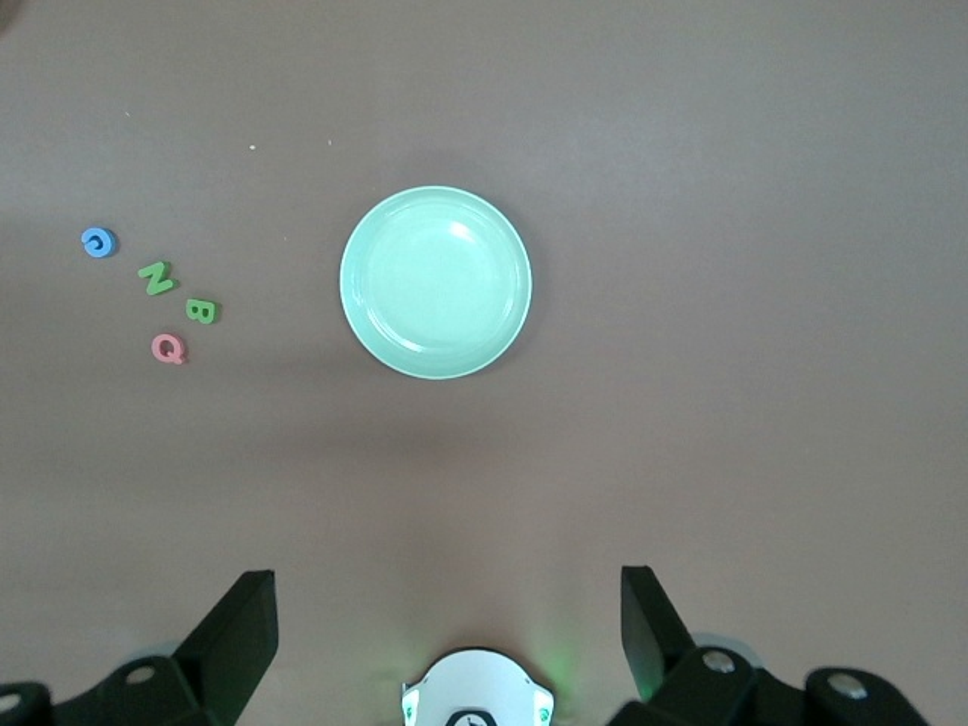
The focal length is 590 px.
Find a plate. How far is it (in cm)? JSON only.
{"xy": [434, 271], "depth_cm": 62.2}
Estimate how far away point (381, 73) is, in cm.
58.6
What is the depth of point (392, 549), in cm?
69.4
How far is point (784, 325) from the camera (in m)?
0.62
